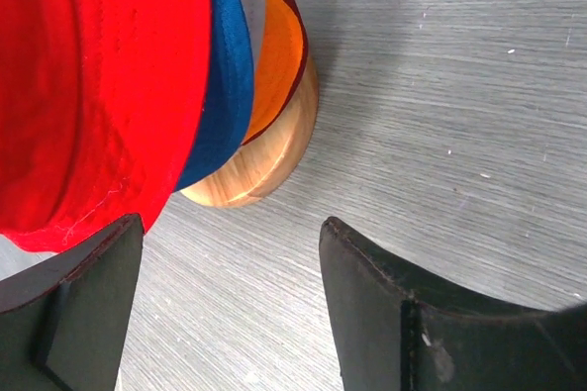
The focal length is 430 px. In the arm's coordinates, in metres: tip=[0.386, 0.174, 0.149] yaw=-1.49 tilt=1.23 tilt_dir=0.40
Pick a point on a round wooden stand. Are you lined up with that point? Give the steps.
Round wooden stand: pixel (251, 175)
Spot straight below the gripper: (388, 245)
Gap right in the image ≈ -0.082 m
Gap up in the image ≈ 0.050 m
Image right, in the arm's axes = (cos(yaw), sin(yaw)) = (cos(-1.49), sin(-1.49)) = (0.081, -0.997)
Image up, in the arm's axes = (-sin(yaw), cos(yaw)) = (0.997, 0.081)
Move = gap right × image right + gap up × image up = -0.082 × (0.081, -0.997) + 0.050 × (0.997, 0.081) = (0.043, 0.086) m
Goal = tip + move = (0.386, 0.174) + (0.043, 0.086) = (0.429, 0.260) m
Distance to move = √(0.043² + 0.086²) = 0.096 m
Lined up (within 0.02 m)? 0.096 ≥ 0.02, so no
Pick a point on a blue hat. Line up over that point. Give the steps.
Blue hat: pixel (228, 103)
Spot straight below the gripper: (388, 245)
Gap right in the image ≈ -0.019 m
Gap up in the image ≈ 0.058 m
Image right, in the arm's axes = (cos(yaw), sin(yaw)) = (cos(-1.49), sin(-1.49)) = (0.081, -0.997)
Image up, in the arm's axes = (-sin(yaw), cos(yaw)) = (0.997, 0.081)
Move = gap right × image right + gap up × image up = -0.019 × (0.081, -0.997) + 0.058 × (0.997, 0.081) = (0.056, 0.024) m
Goal = tip + move = (0.386, 0.174) + (0.056, 0.024) = (0.442, 0.198) m
Distance to move = √(0.056² + 0.024²) = 0.061 m
Lined up already (within 0.02 m)? 0.061 ≥ 0.02, so no
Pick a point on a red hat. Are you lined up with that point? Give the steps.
Red hat: pixel (15, 40)
Spot straight below the gripper: (388, 245)
Gap right in the image ≈ -0.045 m
Gap up in the image ≈ 0.063 m
Image right, in the arm's axes = (cos(yaw), sin(yaw)) = (cos(-1.49), sin(-1.49)) = (0.081, -0.997)
Image up, in the arm's axes = (-sin(yaw), cos(yaw)) = (0.997, 0.081)
Move = gap right × image right + gap up × image up = -0.045 × (0.081, -0.997) + 0.063 × (0.997, 0.081) = (0.059, 0.050) m
Goal = tip + move = (0.386, 0.174) + (0.059, 0.050) = (0.445, 0.224) m
Distance to move = √(0.059² + 0.050²) = 0.077 m
Lined up (within 0.02 m)? 0.077 ≥ 0.02, so no
